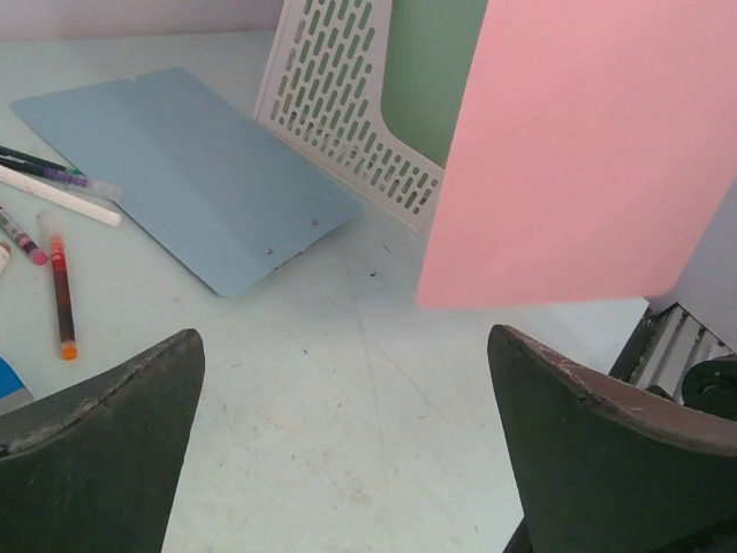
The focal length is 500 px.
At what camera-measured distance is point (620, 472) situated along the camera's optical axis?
7.9 cm

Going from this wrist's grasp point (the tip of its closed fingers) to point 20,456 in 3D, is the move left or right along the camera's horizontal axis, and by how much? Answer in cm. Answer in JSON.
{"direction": "left", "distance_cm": 4.0}

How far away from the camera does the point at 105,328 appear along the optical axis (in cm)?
36.5

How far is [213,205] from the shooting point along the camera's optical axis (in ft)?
1.59

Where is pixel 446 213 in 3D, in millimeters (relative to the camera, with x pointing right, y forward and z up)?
(46, 298, 37)

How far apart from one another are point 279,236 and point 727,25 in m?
0.37

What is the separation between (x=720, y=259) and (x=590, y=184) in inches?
20.25

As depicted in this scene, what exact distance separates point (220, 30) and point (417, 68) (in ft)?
1.26

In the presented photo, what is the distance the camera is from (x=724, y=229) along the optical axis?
0.68 m

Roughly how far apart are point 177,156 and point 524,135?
373 mm

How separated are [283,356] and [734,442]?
0.37 m

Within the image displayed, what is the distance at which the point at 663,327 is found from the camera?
685 millimetres

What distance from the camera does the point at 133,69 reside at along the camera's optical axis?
1.911 feet

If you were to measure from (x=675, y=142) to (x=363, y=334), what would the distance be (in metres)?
0.28

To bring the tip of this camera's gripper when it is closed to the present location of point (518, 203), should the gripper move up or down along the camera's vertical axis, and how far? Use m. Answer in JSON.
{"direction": "up", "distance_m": 0.063}

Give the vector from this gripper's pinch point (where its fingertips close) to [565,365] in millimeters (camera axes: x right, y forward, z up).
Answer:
(50, -40, -1)

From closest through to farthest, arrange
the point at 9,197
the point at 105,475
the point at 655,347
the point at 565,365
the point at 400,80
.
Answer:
the point at 105,475 → the point at 565,365 → the point at 9,197 → the point at 400,80 → the point at 655,347

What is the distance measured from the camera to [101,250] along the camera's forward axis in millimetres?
406

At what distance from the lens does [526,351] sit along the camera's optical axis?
0.396 feet

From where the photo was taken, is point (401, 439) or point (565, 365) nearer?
point (565, 365)

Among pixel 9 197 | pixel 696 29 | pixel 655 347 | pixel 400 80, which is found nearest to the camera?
pixel 696 29

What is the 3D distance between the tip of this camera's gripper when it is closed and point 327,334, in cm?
30.1

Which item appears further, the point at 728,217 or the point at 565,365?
the point at 728,217

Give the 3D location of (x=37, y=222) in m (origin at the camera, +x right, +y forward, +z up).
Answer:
(-0.275, 0.398, 0.045)

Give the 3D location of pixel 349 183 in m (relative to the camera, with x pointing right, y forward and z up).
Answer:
(-0.024, 0.598, 0.112)

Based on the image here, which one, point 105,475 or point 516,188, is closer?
point 105,475

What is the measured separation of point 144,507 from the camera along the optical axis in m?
0.10
